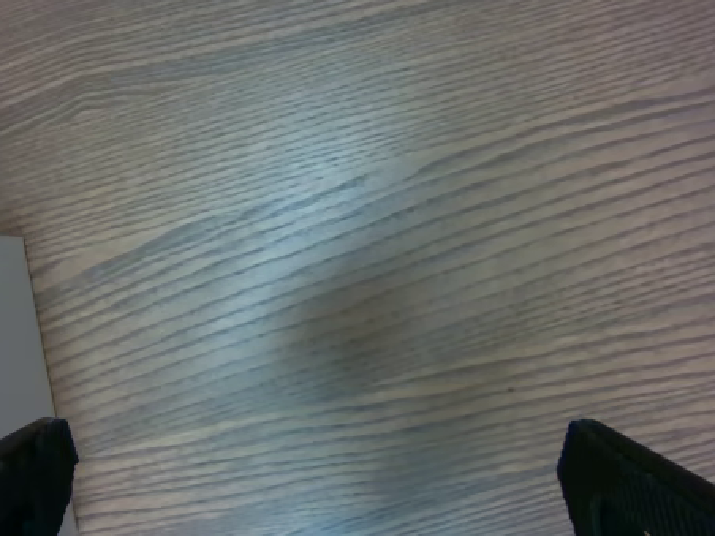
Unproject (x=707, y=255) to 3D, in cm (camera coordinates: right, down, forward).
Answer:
(19.9, -0.7, 31.1)

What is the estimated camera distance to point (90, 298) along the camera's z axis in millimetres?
295

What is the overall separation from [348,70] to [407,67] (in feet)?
0.111

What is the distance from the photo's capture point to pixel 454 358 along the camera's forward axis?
12.06 inches

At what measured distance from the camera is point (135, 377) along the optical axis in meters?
0.298

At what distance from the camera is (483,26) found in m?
0.299

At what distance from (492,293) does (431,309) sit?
0.120ft

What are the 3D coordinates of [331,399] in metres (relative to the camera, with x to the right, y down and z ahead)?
(-0.016, 0.077, 0.304)

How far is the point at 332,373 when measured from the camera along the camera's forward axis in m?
0.303

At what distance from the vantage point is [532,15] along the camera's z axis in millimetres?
301

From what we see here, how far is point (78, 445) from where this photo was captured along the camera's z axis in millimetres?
298

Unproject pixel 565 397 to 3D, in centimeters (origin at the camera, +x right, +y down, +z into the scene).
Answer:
(12.0, 7.5, 31.0)

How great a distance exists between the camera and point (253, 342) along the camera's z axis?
0.300 metres

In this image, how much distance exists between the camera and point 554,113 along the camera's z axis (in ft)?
0.995

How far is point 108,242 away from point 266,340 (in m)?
0.112

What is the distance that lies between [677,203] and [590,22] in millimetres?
114

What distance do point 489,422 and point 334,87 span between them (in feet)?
0.707

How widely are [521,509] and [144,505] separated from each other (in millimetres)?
225
